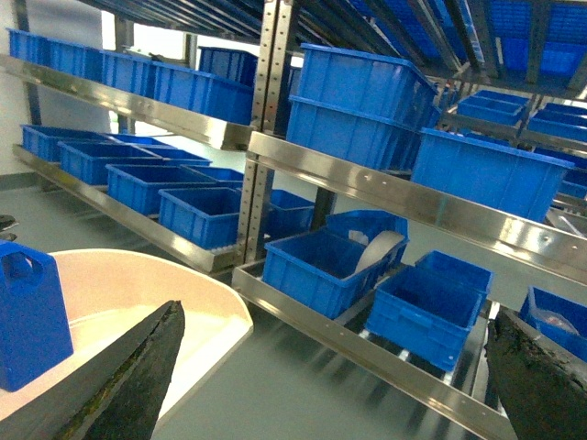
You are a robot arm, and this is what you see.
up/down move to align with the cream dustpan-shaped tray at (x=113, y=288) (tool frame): Down: 13.4 centimeters.
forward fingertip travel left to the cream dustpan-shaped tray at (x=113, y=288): 16.9 centimeters.
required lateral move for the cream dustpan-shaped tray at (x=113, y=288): Left.
